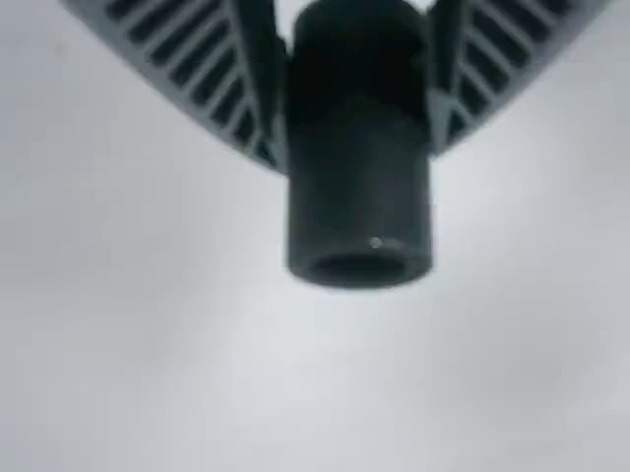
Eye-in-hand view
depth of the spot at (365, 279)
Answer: around 7.4 centimetres
